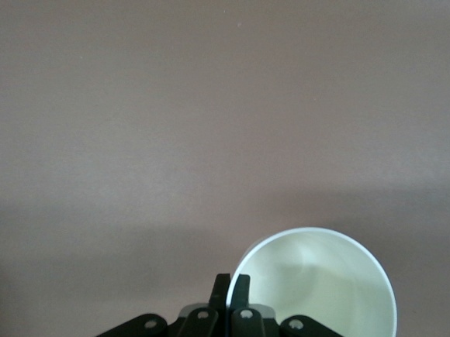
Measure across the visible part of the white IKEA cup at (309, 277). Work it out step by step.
Real size: about 7.5 cm
Edge pixels: (244, 255), (396, 308)
Size in the image = sqrt((396 - 244)^2 + (308 - 255)^2) = 161 px
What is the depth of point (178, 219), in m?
0.327
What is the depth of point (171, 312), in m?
0.327
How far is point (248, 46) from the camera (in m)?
0.329
